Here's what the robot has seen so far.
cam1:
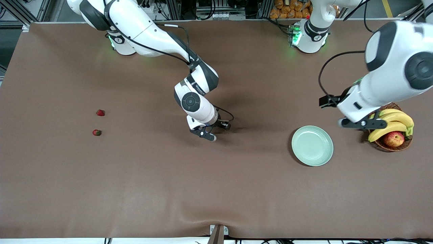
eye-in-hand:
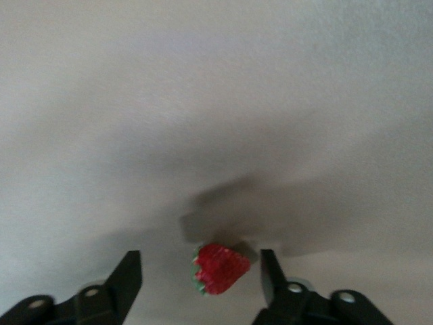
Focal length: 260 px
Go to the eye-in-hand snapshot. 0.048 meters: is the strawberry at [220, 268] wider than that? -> no
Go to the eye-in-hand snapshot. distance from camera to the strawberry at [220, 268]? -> 0.161 meters
